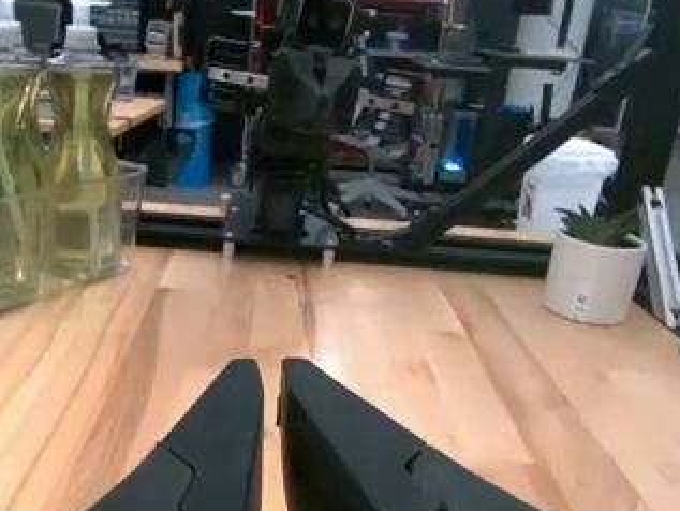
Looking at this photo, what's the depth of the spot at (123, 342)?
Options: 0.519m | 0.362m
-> 0.519m
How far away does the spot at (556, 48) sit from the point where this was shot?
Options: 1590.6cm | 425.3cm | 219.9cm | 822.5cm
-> 425.3cm
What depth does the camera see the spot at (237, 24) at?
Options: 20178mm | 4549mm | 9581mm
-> 4549mm
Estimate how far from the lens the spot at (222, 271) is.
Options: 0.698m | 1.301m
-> 0.698m
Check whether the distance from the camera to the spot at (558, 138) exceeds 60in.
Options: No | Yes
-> No
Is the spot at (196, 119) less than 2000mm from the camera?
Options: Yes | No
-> No
